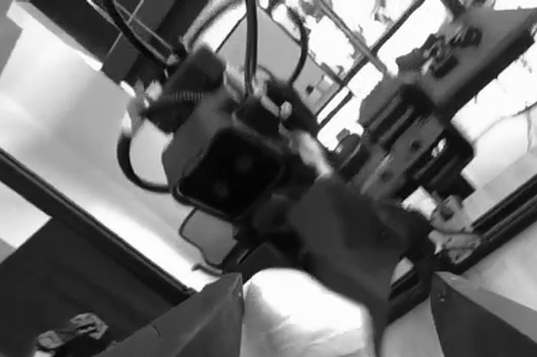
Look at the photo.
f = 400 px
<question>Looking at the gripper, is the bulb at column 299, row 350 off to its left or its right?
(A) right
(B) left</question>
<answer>B</answer>
